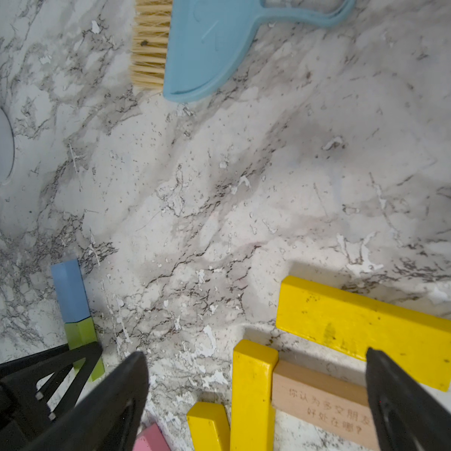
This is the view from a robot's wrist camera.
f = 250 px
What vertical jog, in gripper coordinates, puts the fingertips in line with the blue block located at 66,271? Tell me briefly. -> Move the gripper 2.8 inches down.
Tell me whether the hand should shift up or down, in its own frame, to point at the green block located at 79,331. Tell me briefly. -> It's down.
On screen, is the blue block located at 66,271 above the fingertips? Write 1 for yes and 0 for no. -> 1.
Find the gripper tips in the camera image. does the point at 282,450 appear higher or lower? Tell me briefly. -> In the camera image, the point at 282,450 appears lower than the gripper tips.
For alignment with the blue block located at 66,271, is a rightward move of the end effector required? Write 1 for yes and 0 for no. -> 0
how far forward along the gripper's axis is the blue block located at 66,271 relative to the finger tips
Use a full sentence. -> Projected onto the approach axis, the distance from the fingertips to the blue block located at 66,271 comes to 5.9 inches.
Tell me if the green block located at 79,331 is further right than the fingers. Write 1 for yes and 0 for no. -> 0
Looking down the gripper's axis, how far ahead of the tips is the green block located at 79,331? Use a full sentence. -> To be level with the green block located at 79,331, the gripper must still advance 4.9 inches.
